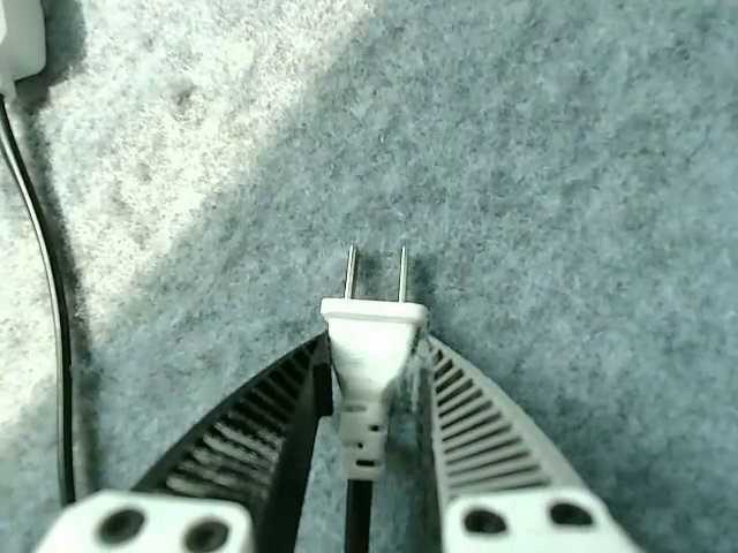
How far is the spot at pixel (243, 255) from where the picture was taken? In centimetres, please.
Looks like 14 cm.
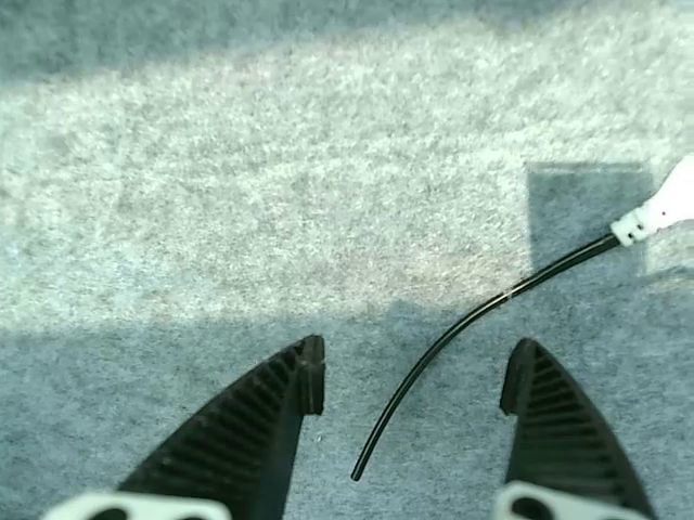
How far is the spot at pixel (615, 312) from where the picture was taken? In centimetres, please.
Looks like 18 cm.
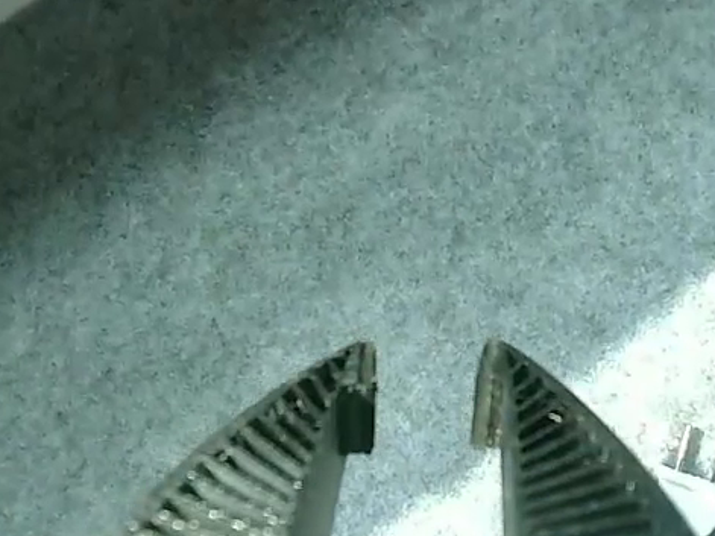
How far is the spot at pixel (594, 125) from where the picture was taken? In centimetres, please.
Looks like 26 cm.
